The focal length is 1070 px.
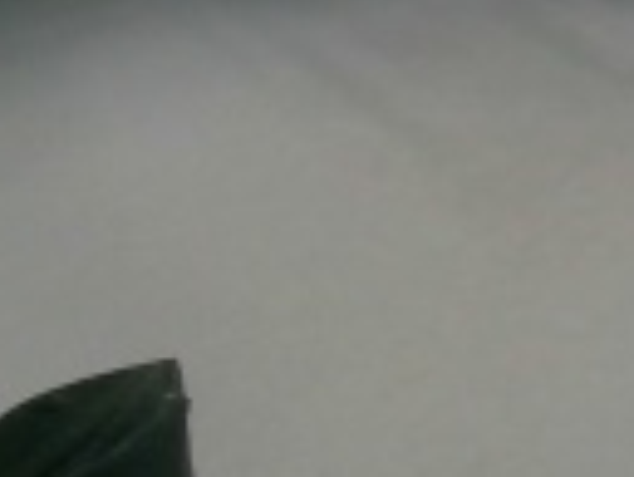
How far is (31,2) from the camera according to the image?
0.385 meters

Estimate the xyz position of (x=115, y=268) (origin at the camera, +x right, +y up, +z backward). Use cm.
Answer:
(-4.3, -0.7, -26.1)

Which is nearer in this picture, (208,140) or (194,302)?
(194,302)

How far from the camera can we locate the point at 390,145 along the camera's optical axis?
279 mm

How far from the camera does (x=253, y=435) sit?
209 millimetres

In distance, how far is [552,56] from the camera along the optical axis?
301 millimetres

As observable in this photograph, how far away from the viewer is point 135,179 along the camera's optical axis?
288 mm

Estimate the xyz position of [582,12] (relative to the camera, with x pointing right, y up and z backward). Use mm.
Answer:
(79, 68, -319)

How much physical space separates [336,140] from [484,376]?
0.098 metres

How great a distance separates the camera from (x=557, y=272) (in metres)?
0.227

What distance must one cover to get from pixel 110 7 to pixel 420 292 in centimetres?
18.5

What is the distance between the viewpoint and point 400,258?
24.2 centimetres

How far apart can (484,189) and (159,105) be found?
4.02 inches

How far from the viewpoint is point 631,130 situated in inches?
10.40

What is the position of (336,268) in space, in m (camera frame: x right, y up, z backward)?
(0.005, -0.007, -0.244)

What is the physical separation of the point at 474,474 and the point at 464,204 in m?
0.083

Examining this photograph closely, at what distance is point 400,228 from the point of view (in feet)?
0.822

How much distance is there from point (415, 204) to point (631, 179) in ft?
0.170

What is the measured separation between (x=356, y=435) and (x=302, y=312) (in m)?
0.039
